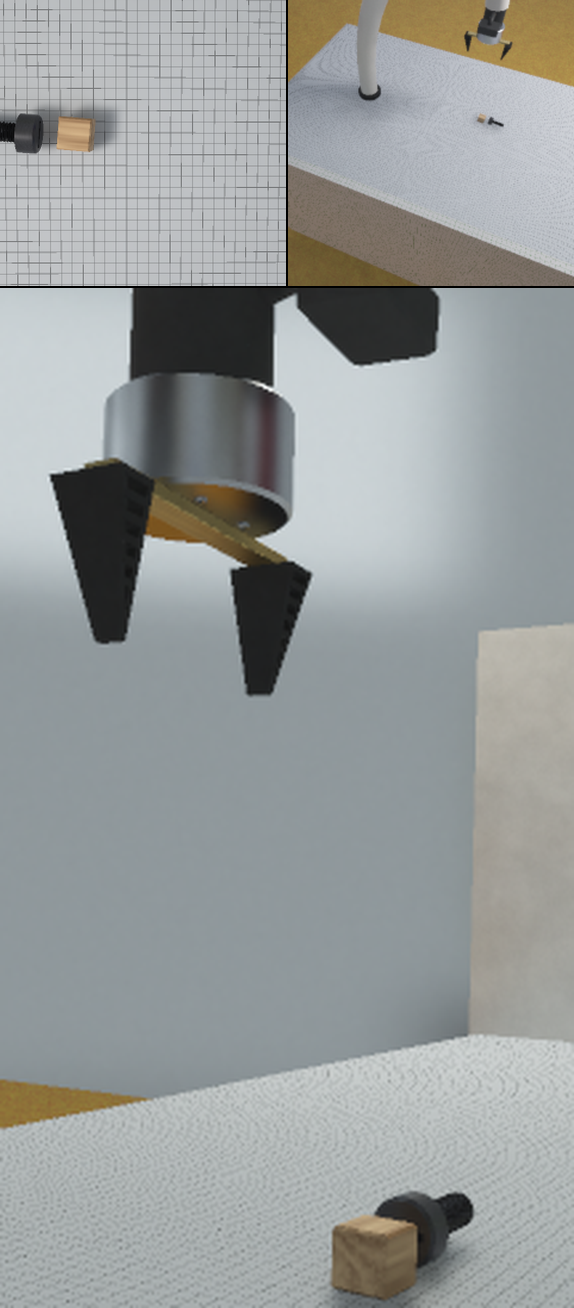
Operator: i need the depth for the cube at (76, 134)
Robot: I'd say 34.6 cm.
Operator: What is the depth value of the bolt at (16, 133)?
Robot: The bolt at (16, 133) sits about 34.1 cm away.
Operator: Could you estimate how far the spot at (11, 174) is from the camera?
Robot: Somewhere near 37.3 cm.
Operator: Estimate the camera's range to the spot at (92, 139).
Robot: Approximately 35.8 cm.
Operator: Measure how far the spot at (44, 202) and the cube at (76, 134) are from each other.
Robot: It's about 6.8 cm.
